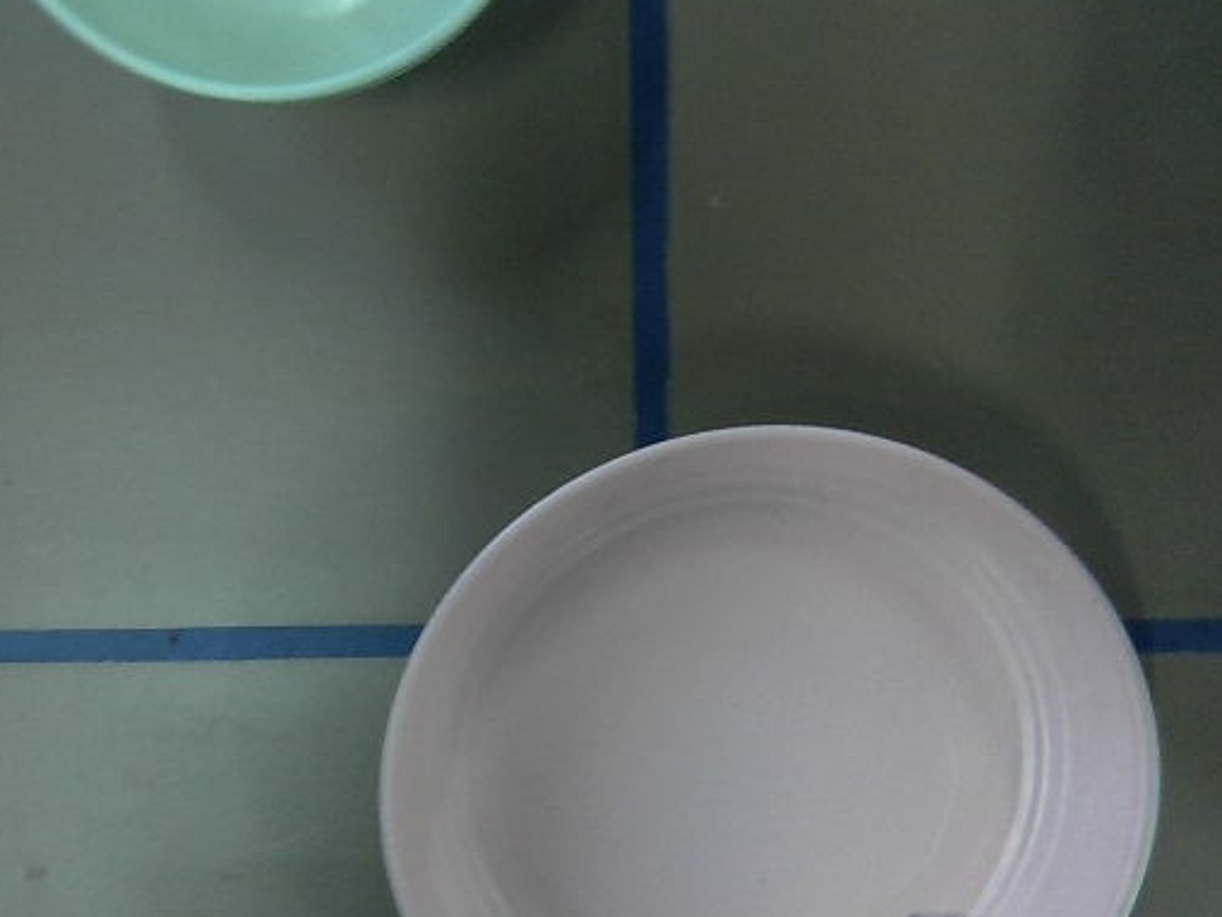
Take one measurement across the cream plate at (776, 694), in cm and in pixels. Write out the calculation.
Real size ≈ 20.6 cm
Opposite edges: (382, 774), (1155, 774)
Size in the image = 1155 - 382 = 773 px
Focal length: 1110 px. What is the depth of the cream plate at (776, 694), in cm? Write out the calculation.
Distance from the camera = focal length · real size / size in the image = 1110 · 20.6 / 773 = 29.6 cm
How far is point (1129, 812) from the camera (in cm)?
29.8
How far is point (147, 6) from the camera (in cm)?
27.5
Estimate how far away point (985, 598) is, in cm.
30.1
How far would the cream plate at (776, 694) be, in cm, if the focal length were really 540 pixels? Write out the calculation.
Distance from the camera = focal length · real size / size in the image = 540 · 20.6 / 773 = 14.4 cm
